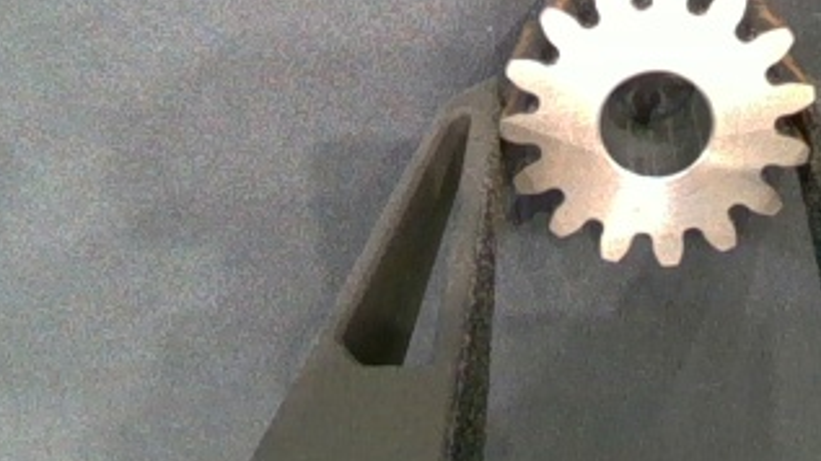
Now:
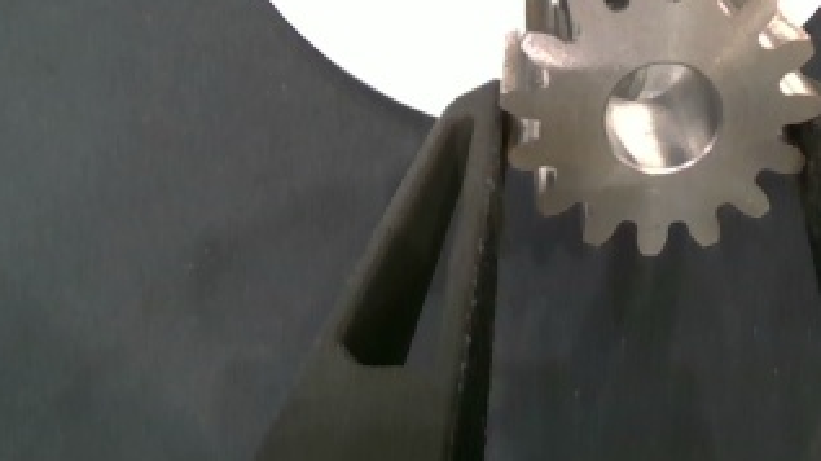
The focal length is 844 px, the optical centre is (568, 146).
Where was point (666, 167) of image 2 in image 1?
moved
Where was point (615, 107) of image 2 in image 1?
moved
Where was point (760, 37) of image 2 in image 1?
moved
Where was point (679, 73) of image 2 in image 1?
moved
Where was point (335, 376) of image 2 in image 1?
on the gripper
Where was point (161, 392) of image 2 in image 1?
out of view
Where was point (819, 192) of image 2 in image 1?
on the gripper
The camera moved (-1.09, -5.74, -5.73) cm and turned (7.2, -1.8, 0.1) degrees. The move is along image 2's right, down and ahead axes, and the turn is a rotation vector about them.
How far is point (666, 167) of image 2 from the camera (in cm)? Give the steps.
Match in image 1: it moved, so can't triangulate
Estimated depth ≈ 11.1 cm
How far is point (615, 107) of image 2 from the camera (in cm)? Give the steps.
Match in image 1: it moved, so can't triangulate
Estimated depth ≈ 11.4 cm
